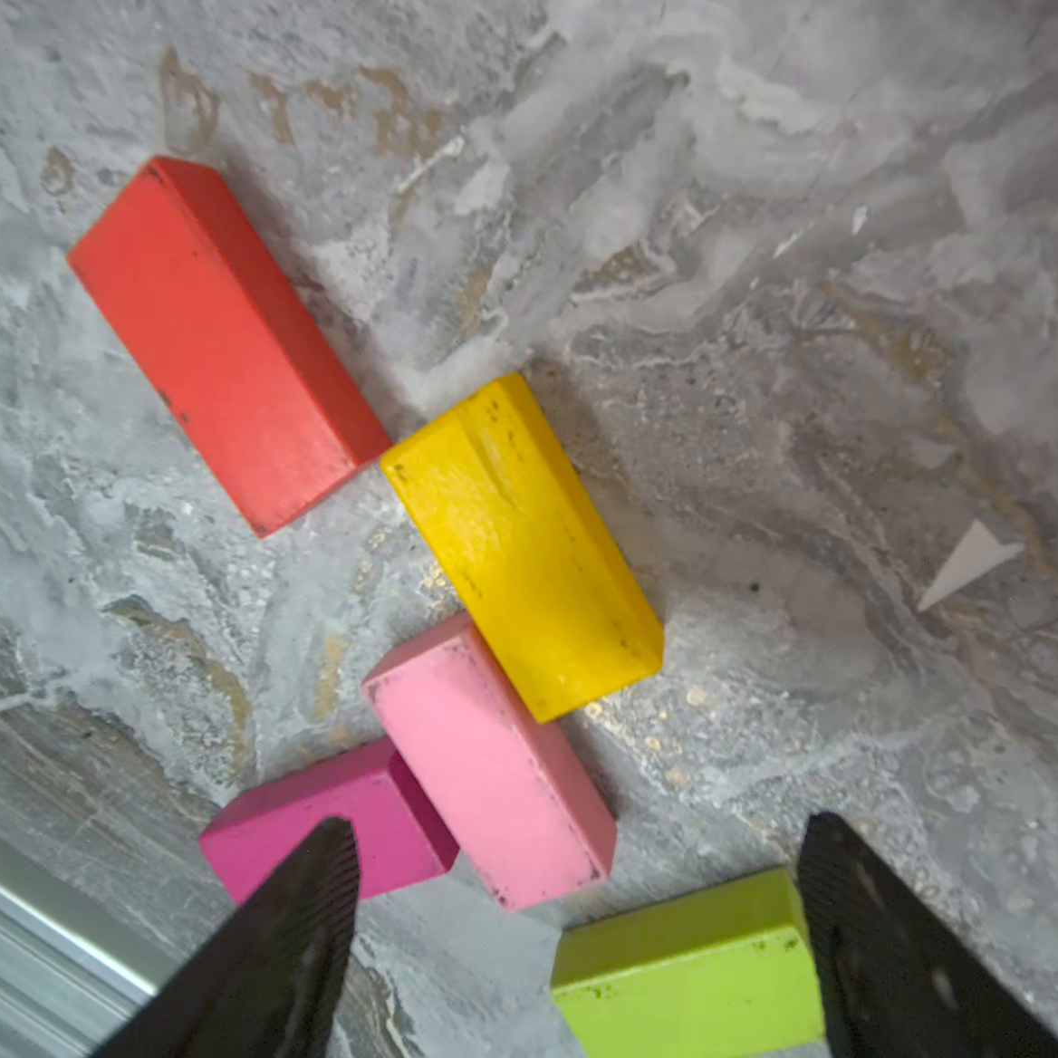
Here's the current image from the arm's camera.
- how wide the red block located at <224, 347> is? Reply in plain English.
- Something like 3.2 centimetres.
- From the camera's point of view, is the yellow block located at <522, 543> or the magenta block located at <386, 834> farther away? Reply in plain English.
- The magenta block, I'd say.
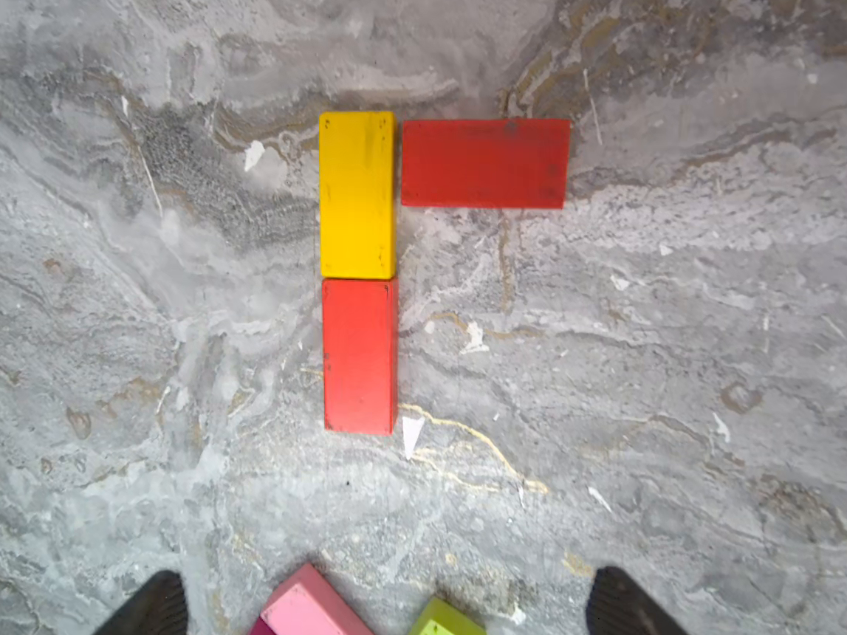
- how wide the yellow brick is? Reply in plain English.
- Something like 2.9 centimetres.
